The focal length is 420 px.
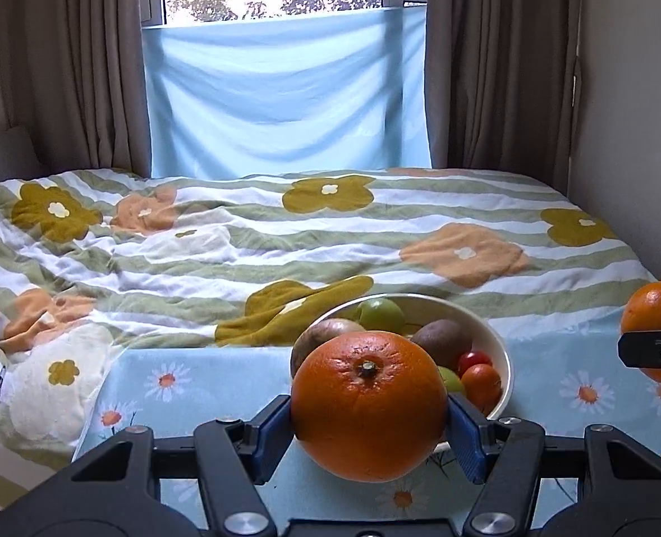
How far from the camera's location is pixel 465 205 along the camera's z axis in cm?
111.7

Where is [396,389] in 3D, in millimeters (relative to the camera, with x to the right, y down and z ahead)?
(19, 36, 120)

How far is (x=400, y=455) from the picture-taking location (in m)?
0.117

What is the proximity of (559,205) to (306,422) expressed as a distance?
1.245 m

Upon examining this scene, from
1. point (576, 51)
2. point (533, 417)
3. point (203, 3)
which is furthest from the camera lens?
point (203, 3)

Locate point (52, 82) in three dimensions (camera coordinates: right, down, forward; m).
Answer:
(-1.079, -0.735, 1.231)

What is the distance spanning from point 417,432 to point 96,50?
165.1 cm

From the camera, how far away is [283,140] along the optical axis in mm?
1592

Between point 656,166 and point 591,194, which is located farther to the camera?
point 591,194

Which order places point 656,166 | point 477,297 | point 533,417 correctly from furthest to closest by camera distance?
point 656,166 → point 477,297 → point 533,417

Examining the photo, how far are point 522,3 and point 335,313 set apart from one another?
137.1 cm

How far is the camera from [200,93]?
149.6cm

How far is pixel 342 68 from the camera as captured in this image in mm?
1465

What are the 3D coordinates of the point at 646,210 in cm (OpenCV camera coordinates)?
(89.5, -19.3, 94.2)

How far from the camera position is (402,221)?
1.057 m

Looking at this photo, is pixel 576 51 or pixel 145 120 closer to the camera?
pixel 576 51

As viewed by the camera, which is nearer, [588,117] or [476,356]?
[476,356]

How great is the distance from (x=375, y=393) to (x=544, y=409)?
0.295 m

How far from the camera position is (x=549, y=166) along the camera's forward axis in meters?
1.412

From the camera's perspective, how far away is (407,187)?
121.1 centimetres

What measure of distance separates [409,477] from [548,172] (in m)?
1.472

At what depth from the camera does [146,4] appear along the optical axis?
1.285m

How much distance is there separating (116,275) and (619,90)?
5.028 feet
